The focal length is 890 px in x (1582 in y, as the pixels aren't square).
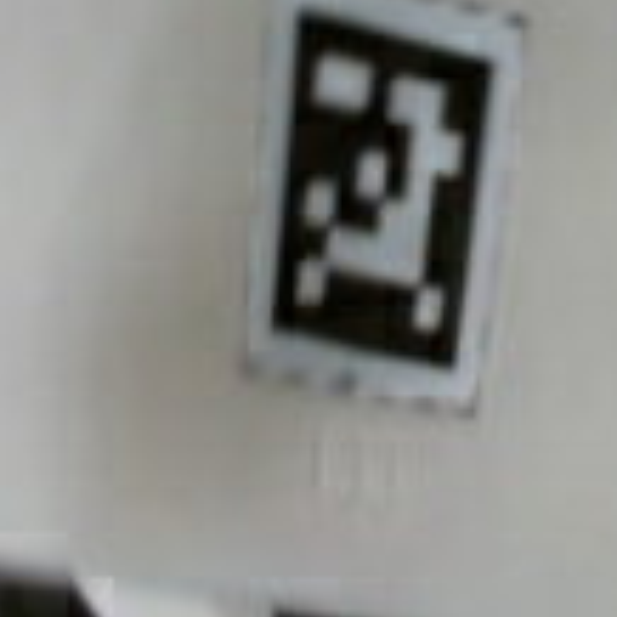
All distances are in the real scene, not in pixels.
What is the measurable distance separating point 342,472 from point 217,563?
0.045 ft

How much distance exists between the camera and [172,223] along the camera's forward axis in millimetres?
87

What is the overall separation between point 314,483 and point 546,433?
0.084ft

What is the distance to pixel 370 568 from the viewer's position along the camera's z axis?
0.099 metres

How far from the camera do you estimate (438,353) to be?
93 millimetres

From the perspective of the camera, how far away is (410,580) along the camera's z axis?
0.099 metres

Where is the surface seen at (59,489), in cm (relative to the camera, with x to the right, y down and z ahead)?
(-2.4, 1.0, 9.3)

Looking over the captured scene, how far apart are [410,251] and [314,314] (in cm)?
1.0

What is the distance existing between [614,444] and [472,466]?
17mm

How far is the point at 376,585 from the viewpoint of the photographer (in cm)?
9.9

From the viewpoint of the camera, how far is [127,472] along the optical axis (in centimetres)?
9.3

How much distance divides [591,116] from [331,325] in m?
0.029

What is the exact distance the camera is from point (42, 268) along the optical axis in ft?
0.286

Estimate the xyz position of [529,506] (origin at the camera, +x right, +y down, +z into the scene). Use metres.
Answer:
(0.025, 0.013, 0.099)

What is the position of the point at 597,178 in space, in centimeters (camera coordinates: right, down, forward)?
(3.0, -0.7, 8.9)

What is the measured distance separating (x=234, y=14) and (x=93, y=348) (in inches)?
0.90

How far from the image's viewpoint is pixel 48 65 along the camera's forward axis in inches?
3.25

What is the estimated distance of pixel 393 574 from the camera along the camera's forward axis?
3.90 inches
